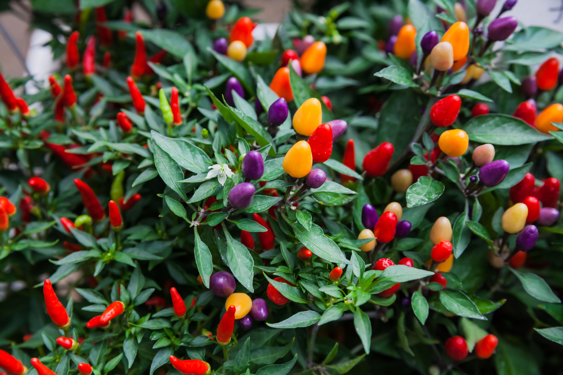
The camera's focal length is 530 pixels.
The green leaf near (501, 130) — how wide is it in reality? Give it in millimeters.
About 17 mm.

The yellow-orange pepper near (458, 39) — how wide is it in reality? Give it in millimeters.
About 14 mm.

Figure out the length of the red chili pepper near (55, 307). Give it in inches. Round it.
I make the red chili pepper near (55, 307) about 1 in.

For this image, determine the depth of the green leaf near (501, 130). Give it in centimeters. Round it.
I'd say 30 cm.

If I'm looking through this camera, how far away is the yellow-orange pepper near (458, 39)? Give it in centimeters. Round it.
Around 27 cm.

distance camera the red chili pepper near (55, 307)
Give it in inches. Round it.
It's roughly 10 in from the lens.

